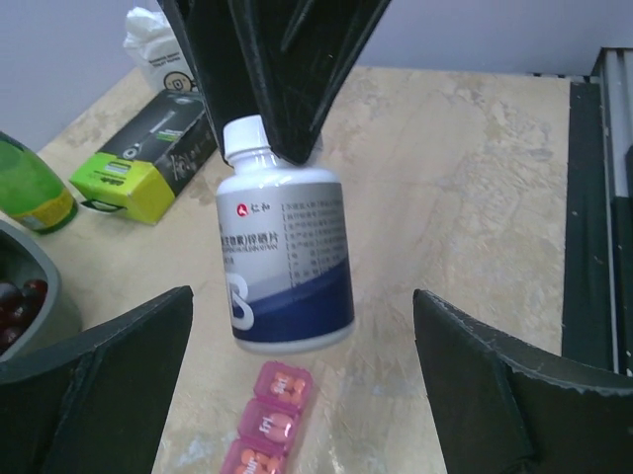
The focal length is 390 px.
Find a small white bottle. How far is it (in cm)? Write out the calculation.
Pixel: (280, 207)
Endpoints: (275, 155), (295, 351)
Size in pixels = √((295 - 275)² + (351 - 155)²) = 197 px
Physical size ≈ 7.0 cm
Distance from the camera = focal length · physical size / size in pixels = 390 · 7.0 / 197 = 13.9 cm
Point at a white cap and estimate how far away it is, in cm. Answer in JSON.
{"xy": [244, 133], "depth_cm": 14.0}
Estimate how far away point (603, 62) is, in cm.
49.9
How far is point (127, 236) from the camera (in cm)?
43.6
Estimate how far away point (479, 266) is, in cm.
34.3
